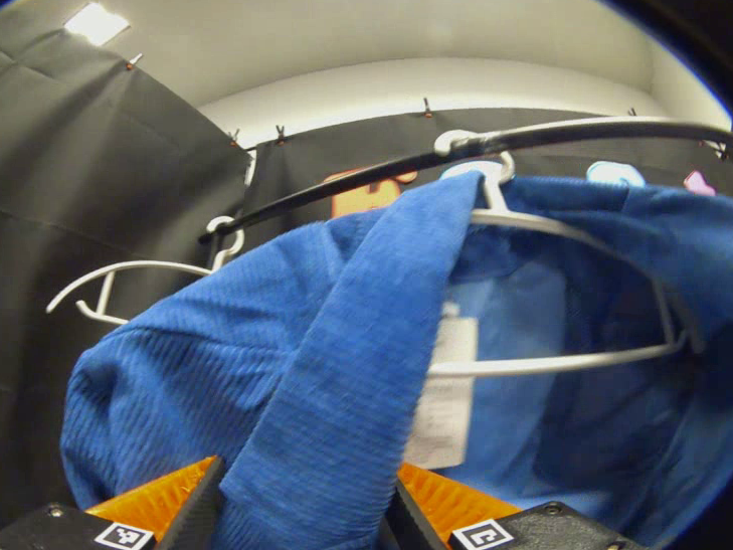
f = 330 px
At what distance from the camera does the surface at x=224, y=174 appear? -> Approximately 94.7 centimeters.
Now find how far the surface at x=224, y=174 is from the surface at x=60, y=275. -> Estimated: 66.6 centimeters.
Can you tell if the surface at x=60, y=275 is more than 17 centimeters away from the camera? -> yes
